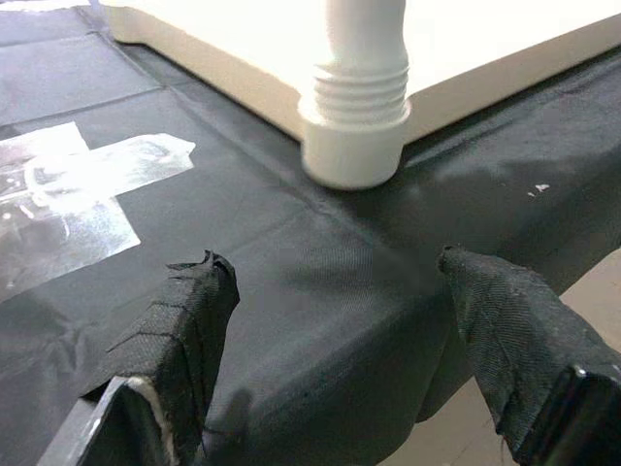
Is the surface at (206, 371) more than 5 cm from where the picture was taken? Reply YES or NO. YES
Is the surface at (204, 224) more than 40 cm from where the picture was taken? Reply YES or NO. NO
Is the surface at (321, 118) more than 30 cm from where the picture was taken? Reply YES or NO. NO
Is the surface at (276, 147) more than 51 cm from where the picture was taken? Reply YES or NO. NO
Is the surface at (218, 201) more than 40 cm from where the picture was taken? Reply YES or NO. NO
